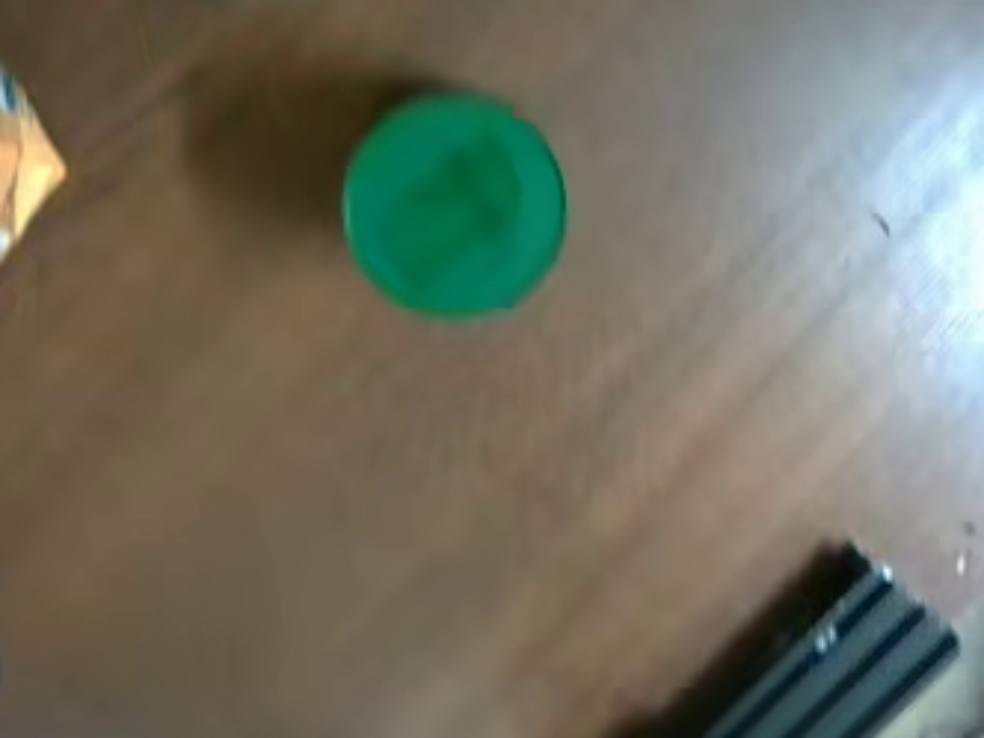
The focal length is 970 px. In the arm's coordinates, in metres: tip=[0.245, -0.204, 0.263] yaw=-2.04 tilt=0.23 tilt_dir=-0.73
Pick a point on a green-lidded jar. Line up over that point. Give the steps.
Green-lidded jar: at (457, 182)
Spot straight below the gripper: (467, 258)
Gap right in the picture ≈ -0.003 m
Gap up in the picture ≈ 0.022 m
Picture right, in the arm's axes = (cos(yaw), sin(yaw)) = (cos(-2.04), sin(-2.04)) = (-0.452, -0.892)
Picture up, in the arm's axes = (-sin(yaw), cos(yaw)) = (0.892, -0.452)
Move = gap right × picture right + gap up × picture up = -0.003 × (-0.452, -0.892) + 0.022 × (0.892, -0.452) = (0.021, -0.007) m
Target = tip + move = (0.245, -0.204) + (0.021, -0.007) = (0.266, -0.211) m
Length of the move = √(0.021² + (-0.007)²) = 0.022 m
Lined up before moving (within 0.02 m)? 0.022 ≥ 0.02, so no
